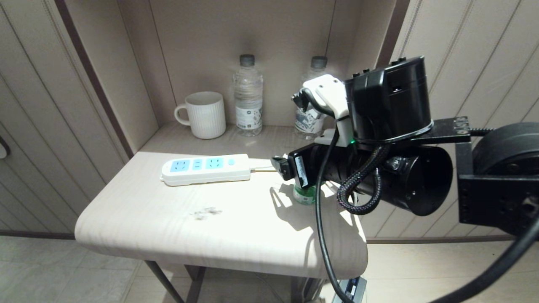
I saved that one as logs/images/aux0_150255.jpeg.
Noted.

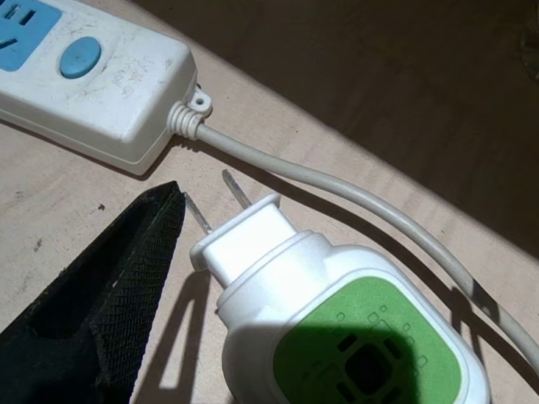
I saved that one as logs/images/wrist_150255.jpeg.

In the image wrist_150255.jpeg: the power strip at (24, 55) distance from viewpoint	20 centimetres
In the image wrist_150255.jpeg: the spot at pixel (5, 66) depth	20 centimetres
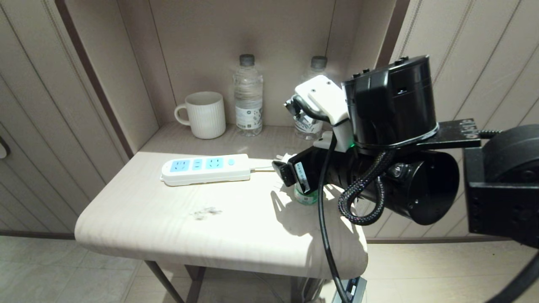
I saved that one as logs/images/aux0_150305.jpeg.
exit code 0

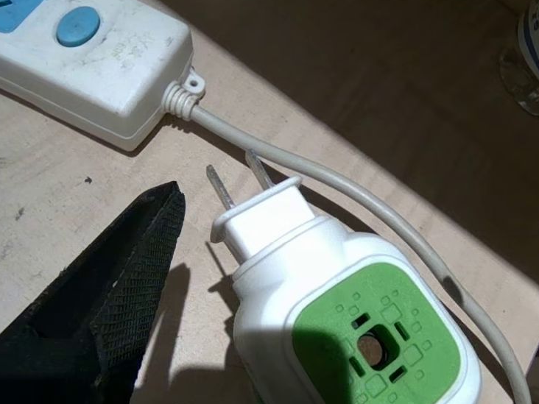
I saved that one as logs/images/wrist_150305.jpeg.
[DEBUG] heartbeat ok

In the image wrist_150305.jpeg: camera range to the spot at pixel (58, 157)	21 centimetres
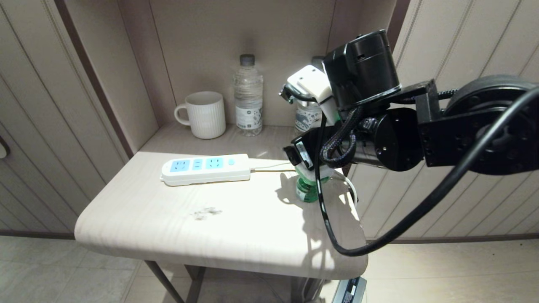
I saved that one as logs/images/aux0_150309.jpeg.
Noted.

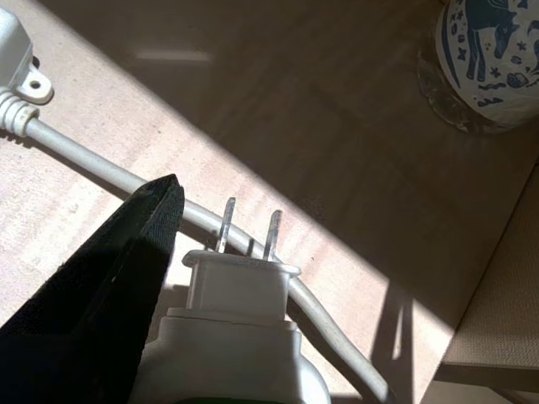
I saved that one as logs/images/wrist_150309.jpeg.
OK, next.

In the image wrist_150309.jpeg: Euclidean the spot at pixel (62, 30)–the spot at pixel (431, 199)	18 centimetres
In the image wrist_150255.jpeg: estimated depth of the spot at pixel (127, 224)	10 centimetres
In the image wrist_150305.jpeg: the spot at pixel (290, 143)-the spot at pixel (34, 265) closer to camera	The spot at pixel (34, 265)
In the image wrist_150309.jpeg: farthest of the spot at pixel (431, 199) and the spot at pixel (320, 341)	The spot at pixel (431, 199)
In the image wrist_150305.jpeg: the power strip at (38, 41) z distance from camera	19 centimetres
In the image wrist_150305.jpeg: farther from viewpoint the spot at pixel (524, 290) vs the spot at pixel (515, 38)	The spot at pixel (515, 38)
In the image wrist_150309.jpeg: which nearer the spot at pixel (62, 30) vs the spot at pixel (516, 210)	The spot at pixel (62, 30)
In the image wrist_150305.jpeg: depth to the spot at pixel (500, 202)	23 centimetres
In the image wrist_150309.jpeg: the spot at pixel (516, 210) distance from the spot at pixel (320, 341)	13 centimetres
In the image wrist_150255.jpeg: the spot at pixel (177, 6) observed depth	25 centimetres
